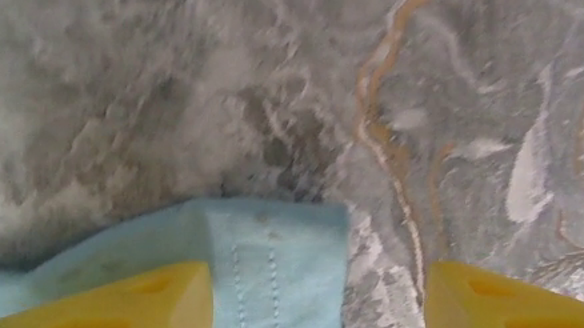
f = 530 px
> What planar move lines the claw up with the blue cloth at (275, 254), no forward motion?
Left 8 millimetres / up 2 millimetres.
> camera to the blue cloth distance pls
98 millimetres.
